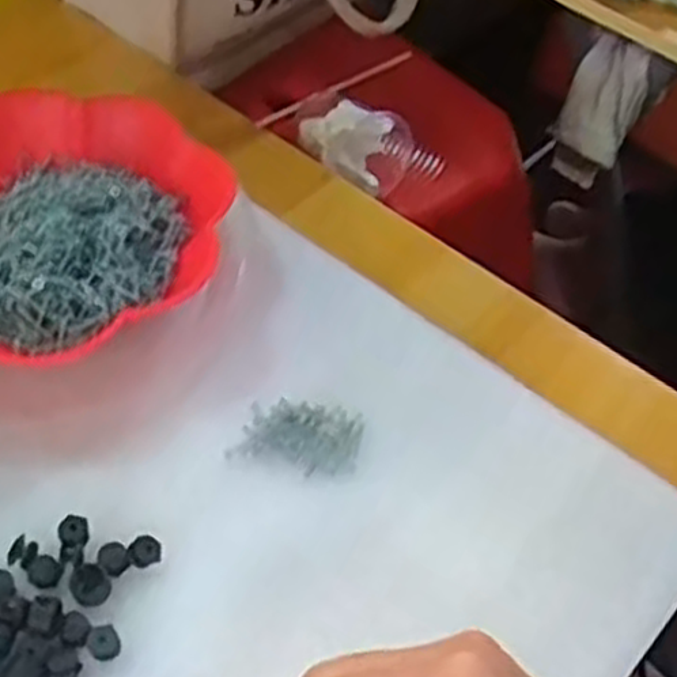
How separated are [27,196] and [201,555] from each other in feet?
0.743

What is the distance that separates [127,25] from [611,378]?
0.426 metres

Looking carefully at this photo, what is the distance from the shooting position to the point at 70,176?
540mm

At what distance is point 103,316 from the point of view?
500 millimetres

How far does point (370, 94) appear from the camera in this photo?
2.354 feet

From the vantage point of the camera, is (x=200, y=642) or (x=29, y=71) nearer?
(x=200, y=642)

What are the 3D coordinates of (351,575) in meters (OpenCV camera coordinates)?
(0.006, 0.112, 0.439)

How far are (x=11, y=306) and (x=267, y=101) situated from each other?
32.8 centimetres

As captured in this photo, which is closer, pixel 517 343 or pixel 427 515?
pixel 427 515

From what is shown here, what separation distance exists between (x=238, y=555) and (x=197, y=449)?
0.064m

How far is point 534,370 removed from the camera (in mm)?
560

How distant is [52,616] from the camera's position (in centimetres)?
41.1

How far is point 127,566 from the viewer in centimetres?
43.4

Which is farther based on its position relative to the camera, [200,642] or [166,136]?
[166,136]

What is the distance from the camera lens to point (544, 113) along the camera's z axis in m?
1.252

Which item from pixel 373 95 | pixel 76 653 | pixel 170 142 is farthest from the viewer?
pixel 373 95

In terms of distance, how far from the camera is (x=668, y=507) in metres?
0.466

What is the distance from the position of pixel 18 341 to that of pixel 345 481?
0.181m

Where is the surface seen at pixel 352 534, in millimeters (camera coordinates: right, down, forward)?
(7, 95, 452)

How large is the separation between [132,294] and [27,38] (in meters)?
0.358

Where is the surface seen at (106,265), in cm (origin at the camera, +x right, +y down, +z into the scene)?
(-12.3, -3.8, 51.2)

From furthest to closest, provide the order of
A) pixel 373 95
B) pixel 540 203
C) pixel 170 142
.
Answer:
pixel 540 203 → pixel 373 95 → pixel 170 142

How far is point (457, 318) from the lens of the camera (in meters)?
0.580
